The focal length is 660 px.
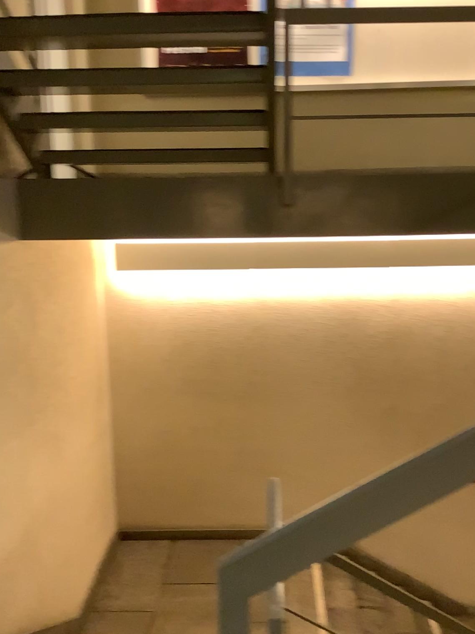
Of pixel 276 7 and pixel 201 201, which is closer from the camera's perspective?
pixel 276 7

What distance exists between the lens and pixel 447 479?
1090mm

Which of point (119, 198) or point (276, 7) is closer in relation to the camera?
point (276, 7)

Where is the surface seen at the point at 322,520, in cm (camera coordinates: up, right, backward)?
(-35, 15, -113)

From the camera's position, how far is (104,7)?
2904 mm

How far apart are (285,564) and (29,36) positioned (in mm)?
2680

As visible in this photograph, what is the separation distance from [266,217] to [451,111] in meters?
1.20

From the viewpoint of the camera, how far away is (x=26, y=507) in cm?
402

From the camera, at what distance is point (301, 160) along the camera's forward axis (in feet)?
12.6

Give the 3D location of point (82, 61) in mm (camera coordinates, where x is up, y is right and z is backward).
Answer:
(1229, -744, -3236)

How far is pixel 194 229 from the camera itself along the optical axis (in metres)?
3.98

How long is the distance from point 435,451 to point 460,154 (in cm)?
307

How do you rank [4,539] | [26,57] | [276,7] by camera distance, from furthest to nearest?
1. [4,539]
2. [26,57]
3. [276,7]

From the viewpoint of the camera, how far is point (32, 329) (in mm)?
4113

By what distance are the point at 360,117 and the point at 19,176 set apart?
203cm

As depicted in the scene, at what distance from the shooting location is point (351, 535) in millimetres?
1112

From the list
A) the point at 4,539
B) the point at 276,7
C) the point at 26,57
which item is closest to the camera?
the point at 276,7

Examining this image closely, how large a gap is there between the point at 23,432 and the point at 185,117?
6.87ft

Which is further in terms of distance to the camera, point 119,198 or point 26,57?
point 119,198

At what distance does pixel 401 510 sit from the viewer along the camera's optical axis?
111 cm

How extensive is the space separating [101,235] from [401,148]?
5.92ft

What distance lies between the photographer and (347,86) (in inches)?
145

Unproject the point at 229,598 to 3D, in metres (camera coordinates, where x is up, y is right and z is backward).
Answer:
(-0.48, -0.01, -1.14)
